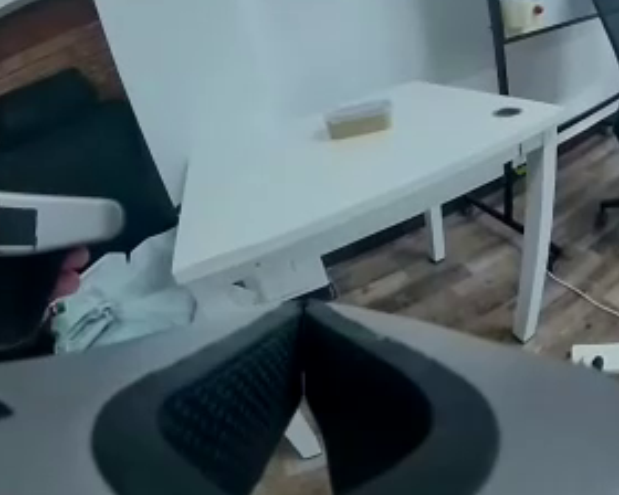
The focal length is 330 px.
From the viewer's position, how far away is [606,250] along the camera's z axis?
1099mm

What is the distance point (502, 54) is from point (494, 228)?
30.12 inches

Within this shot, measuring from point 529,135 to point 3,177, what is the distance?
1.335 metres

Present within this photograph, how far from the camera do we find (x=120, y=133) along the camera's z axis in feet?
2.954

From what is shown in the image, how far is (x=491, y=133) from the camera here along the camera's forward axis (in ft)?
1.813

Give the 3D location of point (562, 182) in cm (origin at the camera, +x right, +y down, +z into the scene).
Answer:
(130.6, -25.9, 147.0)

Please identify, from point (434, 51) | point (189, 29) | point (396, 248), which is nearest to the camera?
point (189, 29)

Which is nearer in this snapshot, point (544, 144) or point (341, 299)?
point (544, 144)

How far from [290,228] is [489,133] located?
1.353ft

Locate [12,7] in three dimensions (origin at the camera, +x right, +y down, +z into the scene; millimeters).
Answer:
(-963, -673, 649)

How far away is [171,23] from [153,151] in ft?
1.267

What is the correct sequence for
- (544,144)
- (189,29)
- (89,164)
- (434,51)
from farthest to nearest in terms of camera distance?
(434,51) > (89,164) > (189,29) > (544,144)

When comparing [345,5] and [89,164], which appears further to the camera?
[345,5]

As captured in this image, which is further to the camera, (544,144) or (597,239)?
(597,239)

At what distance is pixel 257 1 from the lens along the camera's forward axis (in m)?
0.900

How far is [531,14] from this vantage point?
0.749 metres

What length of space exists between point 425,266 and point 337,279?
1.205 ft

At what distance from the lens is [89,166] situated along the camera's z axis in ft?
2.885

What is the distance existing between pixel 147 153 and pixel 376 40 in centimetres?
92.6

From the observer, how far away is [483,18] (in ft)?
3.662

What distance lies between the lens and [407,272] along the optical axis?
4.469 ft

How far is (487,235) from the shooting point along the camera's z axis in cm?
137.9

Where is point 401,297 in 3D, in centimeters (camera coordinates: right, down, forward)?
(34.3, 19.5, 128.0)
